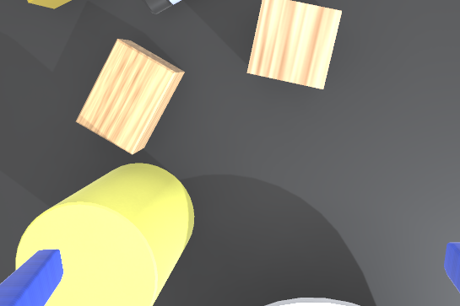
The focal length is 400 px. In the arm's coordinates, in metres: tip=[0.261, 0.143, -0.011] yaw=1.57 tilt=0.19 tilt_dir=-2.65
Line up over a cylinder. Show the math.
Cylinder: pixel (111, 249)
Spot straight below the gripper: (270, 163)
Offset right in the image ≈ -0.047 m
Offset up in the image ≈ -0.015 m
Image right, in the arm's axes = (cos(yaw), sin(yaw)) = (cos(1.57), sin(1.57)) = (0.001, 1.000)
Image up, in the arm's axes = (-sin(yaw), cos(yaw)) = (-1.000, 0.001)
Move = offset right × image right + offset up × image up = -0.047 × (0.001, 1.000) + (-0.015) × (-1.000, 0.001) = (0.015, -0.047) m
New position = tip + move = (0.261, 0.143) + (0.015, -0.047) = (0.276, 0.096) m
Distance to move = √(0.015² + (-0.047)²) = 0.049 m
Already lined up (within 0.02 m)? 0.049 ≥ 0.02, so no
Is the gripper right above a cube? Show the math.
Cube: pixel (294, 41)
Spot straight below the gripper: (270, 163)
Offset right in the image ≈ 0.010 m
Offset up in the image ≈ 0.050 m
Image right, in the arm's axes = (cos(yaw), sin(yaw)) = (cos(1.57), sin(1.57)) = (0.001, 1.000)
Image up, in the arm's axes = (-sin(yaw), cos(yaw)) = (-1.000, 0.001)
Move = offset right × image right + offset up × image up = 0.010 × (0.001, 1.000) + 0.050 × (-1.000, 0.001) = (-0.050, 0.010) m
New position = tip + move = (0.261, 0.143) + (-0.050, 0.010) = (0.211, 0.153) m
Distance to move = √((-0.050)² + 0.010²) = 0.051 m
Lined up (within 0.02 m)? 0.051 ≥ 0.02, so no
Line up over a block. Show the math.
Block: pixel (129, 96)
Spot straight below the gripper: (270, 163)
Offset right in the image ≈ -0.054 m
Offset up in the image ≈ 0.031 m
Image right, in the arm's axes = (cos(yaw), sin(yaw)) = (cos(1.57), sin(1.57)) = (0.001, 1.000)
Image up, in the arm's axes = (-sin(yaw), cos(yaw)) = (-1.000, 0.001)
Move = offset right × image right + offset up × image up = -0.054 × (0.001, 1.000) + 0.031 × (-1.000, 0.001) = (-0.031, -0.054) m
New position = tip + move = (0.261, 0.143) + (-0.031, -0.054) = (0.230, 0.089) m
Distance to move = √((-0.031)² + (-0.054)²) = 0.062 m
Already lined up (within 0.02 m)? 0.062 ≥ 0.02, so no
